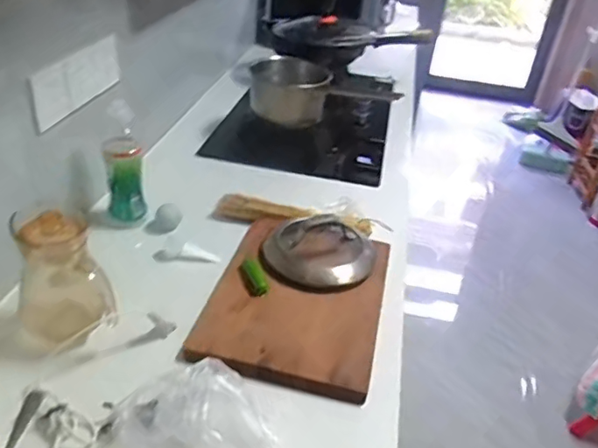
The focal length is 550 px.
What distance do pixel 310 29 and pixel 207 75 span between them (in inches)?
15.33

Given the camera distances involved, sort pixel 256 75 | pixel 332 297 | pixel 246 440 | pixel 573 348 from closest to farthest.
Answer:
pixel 246 440 → pixel 332 297 → pixel 256 75 → pixel 573 348

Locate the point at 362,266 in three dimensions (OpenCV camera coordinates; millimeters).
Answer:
(107, 72, 938)

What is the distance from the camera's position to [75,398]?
26.58 inches

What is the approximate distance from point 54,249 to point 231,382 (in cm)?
28.4

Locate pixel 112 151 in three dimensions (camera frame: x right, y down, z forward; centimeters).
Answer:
(-32.6, -12.6, 96.5)

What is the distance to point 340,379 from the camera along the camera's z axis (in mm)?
759

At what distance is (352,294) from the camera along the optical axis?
0.88 m

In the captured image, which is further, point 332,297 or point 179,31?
point 179,31

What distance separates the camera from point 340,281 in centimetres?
92.3

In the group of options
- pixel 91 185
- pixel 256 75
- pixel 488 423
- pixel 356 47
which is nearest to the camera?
pixel 91 185

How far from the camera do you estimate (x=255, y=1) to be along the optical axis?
2.00 m

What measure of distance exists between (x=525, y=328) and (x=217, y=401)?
1.73 metres

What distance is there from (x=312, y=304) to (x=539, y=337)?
1.51m

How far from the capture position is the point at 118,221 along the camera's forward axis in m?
1.03

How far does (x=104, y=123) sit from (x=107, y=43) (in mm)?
147

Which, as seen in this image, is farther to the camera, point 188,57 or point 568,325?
point 568,325

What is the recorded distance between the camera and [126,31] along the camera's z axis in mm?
1088

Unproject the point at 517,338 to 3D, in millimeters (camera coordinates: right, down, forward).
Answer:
(817, 427, 2060)

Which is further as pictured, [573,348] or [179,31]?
[573,348]

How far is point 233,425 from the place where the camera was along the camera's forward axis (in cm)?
61.8

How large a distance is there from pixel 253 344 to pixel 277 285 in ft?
0.40

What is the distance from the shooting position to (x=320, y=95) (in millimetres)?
1293
